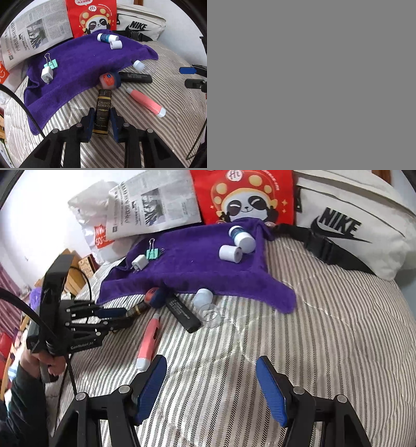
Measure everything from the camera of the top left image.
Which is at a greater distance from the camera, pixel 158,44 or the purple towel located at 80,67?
pixel 158,44
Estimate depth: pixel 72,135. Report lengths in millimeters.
approximately 62mm
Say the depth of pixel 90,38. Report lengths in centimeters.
approximately 26.3cm
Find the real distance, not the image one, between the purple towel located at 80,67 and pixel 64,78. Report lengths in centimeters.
approximately 4.8cm
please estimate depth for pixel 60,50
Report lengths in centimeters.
approximately 22.7cm
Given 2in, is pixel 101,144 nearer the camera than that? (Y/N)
N
